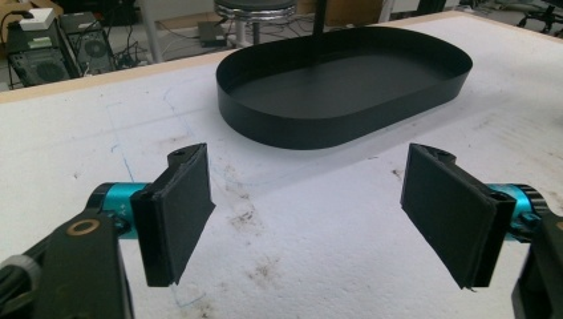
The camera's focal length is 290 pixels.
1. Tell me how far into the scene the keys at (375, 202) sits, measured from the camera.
The camera can't see the keys from here.
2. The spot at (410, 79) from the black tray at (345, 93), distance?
0.096 metres
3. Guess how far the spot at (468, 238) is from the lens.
0.075 metres
